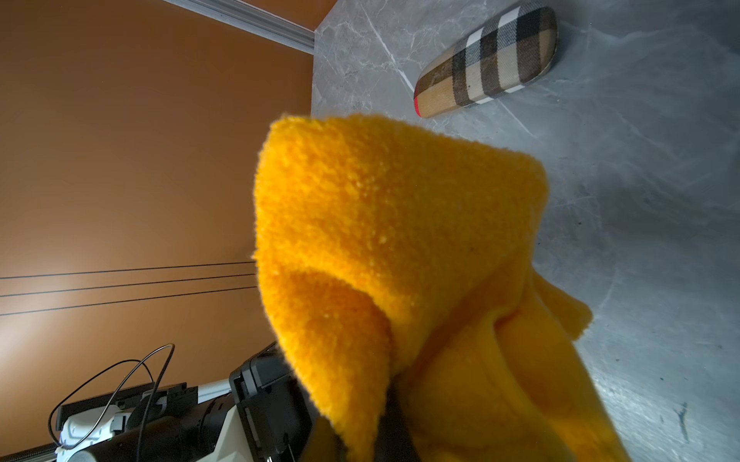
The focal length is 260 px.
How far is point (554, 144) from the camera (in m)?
0.23
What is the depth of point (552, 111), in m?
0.23
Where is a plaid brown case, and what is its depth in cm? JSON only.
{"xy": [502, 56], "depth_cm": 23.4}
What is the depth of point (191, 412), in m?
0.25
